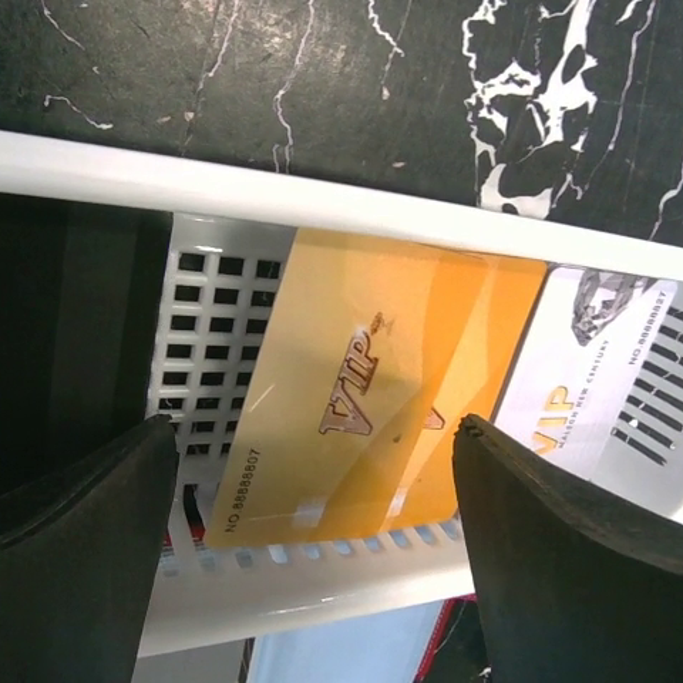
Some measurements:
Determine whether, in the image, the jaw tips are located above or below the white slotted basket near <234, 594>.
above

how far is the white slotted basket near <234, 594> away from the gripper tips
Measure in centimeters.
4.5

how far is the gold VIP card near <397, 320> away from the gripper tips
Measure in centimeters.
3.2

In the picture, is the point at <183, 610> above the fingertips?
no

